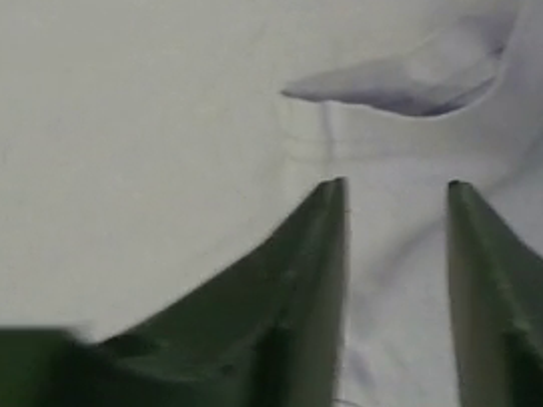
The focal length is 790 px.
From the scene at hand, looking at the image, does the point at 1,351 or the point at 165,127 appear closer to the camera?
the point at 1,351

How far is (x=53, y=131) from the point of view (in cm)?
32.0

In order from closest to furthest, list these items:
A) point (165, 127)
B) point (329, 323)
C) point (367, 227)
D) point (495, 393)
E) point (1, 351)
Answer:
1. point (1, 351)
2. point (495, 393)
3. point (329, 323)
4. point (367, 227)
5. point (165, 127)

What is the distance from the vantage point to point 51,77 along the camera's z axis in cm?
31.3

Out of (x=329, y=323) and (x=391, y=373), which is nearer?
(x=329, y=323)

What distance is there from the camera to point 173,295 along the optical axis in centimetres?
30.9

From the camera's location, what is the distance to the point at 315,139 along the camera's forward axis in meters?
0.26

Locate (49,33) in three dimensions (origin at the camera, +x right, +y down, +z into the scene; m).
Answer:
(-0.083, -0.065, 0.308)

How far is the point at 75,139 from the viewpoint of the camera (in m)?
0.32

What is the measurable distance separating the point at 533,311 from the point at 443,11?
0.16m

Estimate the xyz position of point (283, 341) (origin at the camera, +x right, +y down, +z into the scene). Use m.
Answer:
(0.001, 0.013, 0.079)

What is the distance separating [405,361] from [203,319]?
0.19 meters

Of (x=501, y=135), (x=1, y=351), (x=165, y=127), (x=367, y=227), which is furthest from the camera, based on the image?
(x=165, y=127)

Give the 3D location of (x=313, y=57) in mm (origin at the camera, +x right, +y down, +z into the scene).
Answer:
(14, -47, 251)

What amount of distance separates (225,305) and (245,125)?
0.18 meters

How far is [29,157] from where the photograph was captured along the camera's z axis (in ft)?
1.08

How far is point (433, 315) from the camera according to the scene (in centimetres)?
25.3

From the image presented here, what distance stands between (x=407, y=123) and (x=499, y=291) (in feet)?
0.51

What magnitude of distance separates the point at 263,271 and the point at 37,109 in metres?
0.24

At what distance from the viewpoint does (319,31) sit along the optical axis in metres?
0.25

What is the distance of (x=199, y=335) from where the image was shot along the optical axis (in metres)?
0.08

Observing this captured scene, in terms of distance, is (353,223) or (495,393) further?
(353,223)

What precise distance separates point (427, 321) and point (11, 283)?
0.19 metres
